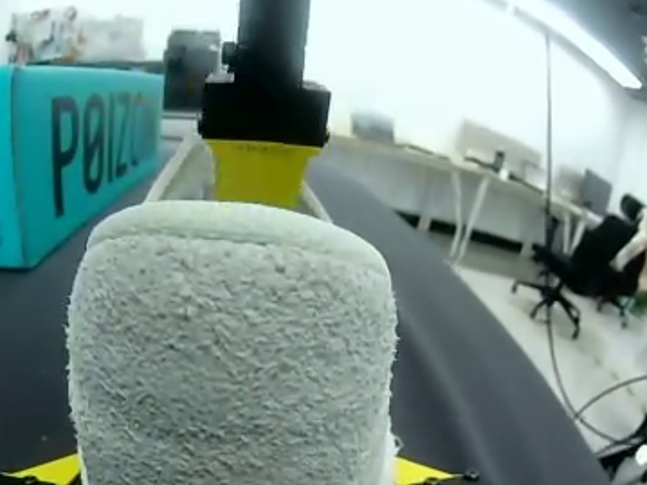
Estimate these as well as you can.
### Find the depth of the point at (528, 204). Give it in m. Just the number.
3.71

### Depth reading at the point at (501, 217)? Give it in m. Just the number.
3.74

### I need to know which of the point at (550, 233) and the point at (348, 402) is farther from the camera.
point at (550, 233)

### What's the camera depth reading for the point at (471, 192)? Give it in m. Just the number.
3.27

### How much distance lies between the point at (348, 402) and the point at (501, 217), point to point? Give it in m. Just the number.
4.16

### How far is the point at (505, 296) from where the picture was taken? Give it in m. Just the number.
2.59

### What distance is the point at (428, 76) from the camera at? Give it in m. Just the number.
2.99

